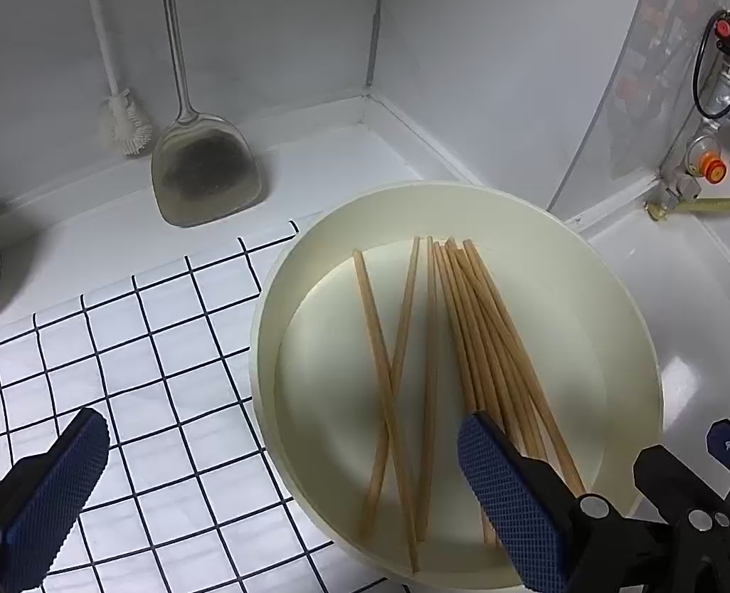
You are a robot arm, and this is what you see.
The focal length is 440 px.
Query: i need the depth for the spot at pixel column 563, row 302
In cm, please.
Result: 36 centimetres
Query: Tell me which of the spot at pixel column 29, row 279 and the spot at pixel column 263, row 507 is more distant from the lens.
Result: The spot at pixel column 29, row 279
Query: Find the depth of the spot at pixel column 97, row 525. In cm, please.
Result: 22 centimetres
